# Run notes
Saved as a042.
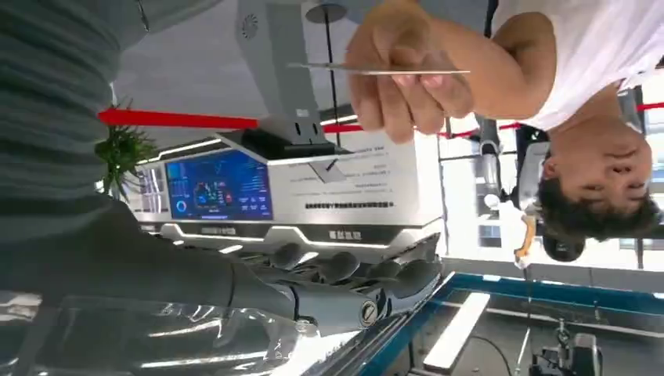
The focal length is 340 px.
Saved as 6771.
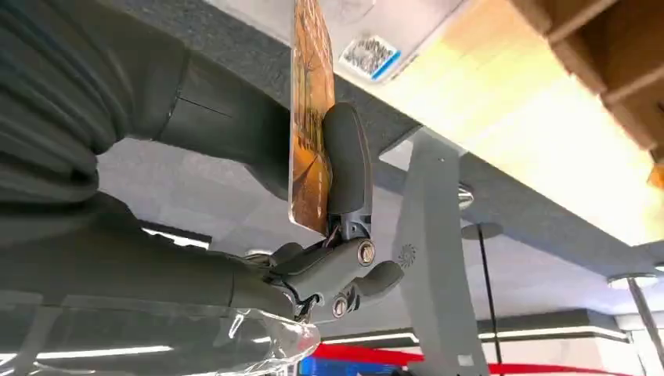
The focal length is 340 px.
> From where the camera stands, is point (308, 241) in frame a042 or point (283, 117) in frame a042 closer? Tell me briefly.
Point (283, 117) in frame a042, it seems.
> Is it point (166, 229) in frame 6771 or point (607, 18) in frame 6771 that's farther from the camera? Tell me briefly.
Point (166, 229) in frame 6771 lies farther out.
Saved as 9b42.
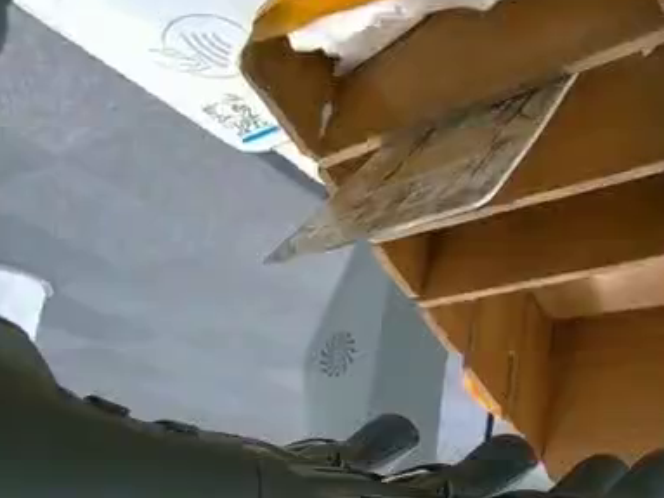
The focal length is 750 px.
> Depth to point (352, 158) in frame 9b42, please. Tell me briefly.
Its depth is about 0.20 m.
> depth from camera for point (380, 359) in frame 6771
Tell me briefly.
Point (380, 359) in frame 6771 sits about 1.21 m away.
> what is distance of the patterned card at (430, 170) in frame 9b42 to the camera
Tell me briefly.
Estimated at 0.15 m.
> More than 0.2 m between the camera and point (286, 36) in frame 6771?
No
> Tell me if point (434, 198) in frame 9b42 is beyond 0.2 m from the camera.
No
